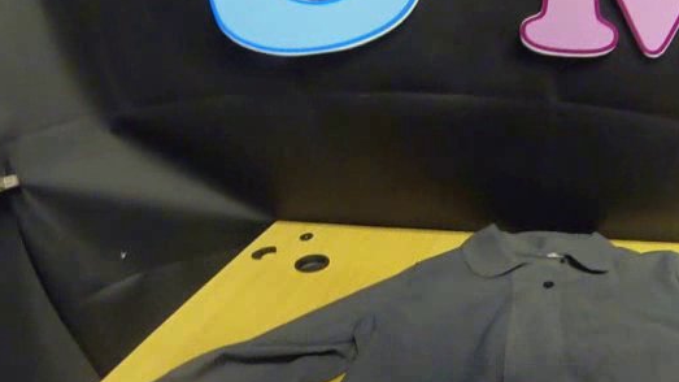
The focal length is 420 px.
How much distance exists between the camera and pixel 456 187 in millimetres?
593

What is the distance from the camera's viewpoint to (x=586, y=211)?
0.533m

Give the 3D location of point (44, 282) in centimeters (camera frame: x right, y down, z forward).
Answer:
(-57.3, 17.1, 63.4)

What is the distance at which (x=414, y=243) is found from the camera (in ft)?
2.134

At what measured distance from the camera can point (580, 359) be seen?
1.085ft

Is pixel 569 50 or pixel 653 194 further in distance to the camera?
pixel 653 194

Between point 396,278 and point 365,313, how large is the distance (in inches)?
3.56

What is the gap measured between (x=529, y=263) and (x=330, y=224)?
1.202 ft

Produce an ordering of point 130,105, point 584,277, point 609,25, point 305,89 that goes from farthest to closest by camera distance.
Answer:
point 130,105 → point 305,89 → point 584,277 → point 609,25

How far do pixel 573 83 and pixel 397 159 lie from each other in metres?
0.273

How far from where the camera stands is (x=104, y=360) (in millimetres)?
683

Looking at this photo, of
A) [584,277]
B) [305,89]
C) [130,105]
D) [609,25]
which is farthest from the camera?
[130,105]

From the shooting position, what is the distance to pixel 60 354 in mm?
620

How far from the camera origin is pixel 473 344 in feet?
1.290

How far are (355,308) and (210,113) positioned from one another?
0.416 m

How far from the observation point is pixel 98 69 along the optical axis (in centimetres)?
65.8

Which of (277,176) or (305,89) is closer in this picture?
(305,89)

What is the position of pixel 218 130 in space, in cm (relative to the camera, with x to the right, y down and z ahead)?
(-20.1, -11.7, 66.7)

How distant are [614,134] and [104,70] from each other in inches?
32.76

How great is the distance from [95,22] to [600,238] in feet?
3.081

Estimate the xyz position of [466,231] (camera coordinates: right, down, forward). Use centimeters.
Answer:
(20.6, 7.3, 64.7)

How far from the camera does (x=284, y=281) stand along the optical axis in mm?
598

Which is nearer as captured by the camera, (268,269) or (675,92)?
(675,92)
